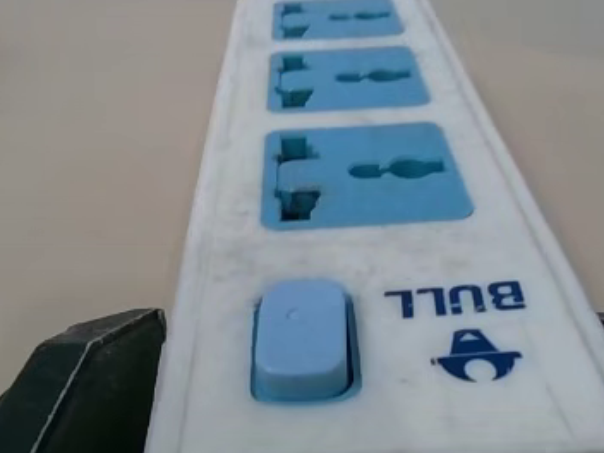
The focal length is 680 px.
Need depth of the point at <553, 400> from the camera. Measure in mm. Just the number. 72
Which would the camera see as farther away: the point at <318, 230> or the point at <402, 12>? point at <402, 12>
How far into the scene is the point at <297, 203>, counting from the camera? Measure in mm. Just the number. 109
